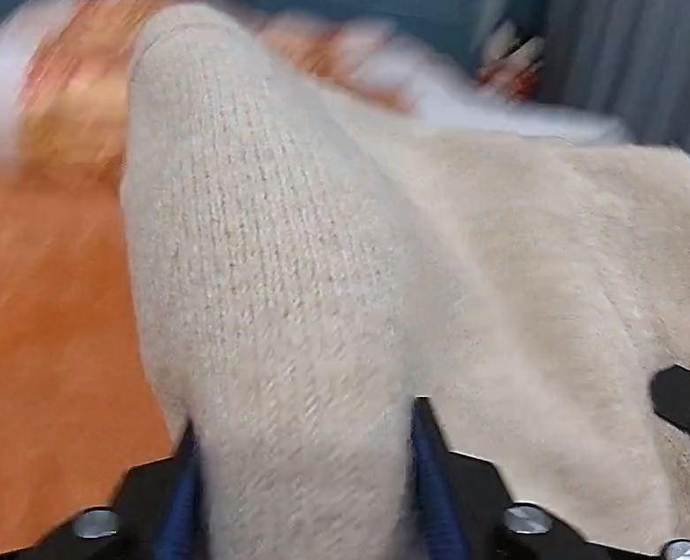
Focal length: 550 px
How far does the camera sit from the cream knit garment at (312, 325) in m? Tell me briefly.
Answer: I'd say 0.108 m.
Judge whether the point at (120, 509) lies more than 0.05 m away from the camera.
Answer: Yes.
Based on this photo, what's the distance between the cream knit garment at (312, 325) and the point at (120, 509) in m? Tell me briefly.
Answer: About 0.051 m, straight-line.
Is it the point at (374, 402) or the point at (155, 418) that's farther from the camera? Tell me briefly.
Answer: Probably the point at (155, 418).
